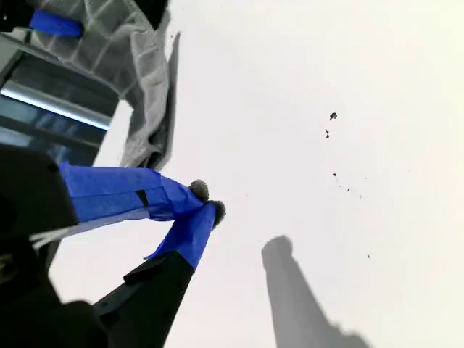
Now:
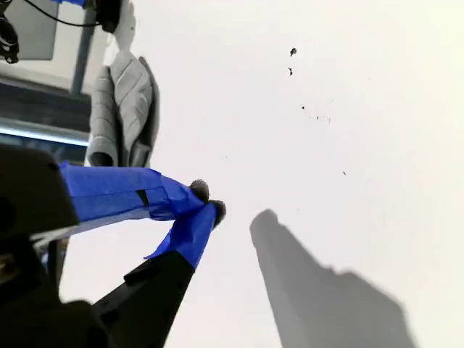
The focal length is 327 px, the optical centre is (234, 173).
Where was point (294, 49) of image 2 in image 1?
[335, 114]
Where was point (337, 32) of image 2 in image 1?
[381, 112]
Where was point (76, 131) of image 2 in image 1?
[93, 112]
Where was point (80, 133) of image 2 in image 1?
[96, 114]
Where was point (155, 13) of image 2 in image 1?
[197, 28]
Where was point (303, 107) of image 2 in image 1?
[334, 174]
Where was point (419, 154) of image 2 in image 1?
[444, 259]
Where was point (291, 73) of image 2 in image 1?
[327, 136]
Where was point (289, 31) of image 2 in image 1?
[332, 94]
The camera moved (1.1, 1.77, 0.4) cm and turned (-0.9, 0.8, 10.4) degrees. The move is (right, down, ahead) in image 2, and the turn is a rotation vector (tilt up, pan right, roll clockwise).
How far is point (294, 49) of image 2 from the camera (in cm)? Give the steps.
Match in image 1: (335, 114)
Lens distortion: small
Without the rotation = (335, 114) rotated by (0.9, -0.8, -10.4) degrees = (318, 92)
Shift in y = 92 - 49 = 43 px
Pixels from centre = 92 - 173 = -81 px
Depth = (focal length * move down - pixels from centre * move ahead) / shift = (327 * 1.77 - (-81) * 0.4) / 43 = (578.79 - (-32.4)) / 43 = 611.19 / 43 = 14.2 cm
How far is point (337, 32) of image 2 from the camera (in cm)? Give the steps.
Match in image 1: (381, 112)
Lens distortion: small
Without the rotation = (381, 112) rotated by (0.9, -0.8, -10.4) degrees = (362, 82)
Shift in y = 82 - 32 = 50 px
Pixels from centre = 82 - 173 = -91 px
Depth = (focal length * move down - pixels from centre * move ahead) / shift = (327 * 1.77 - (-91) * 0.4) / 50 = (578.79 - (-36.4)) / 50 = 615.19 / 50 = 12.3 cm
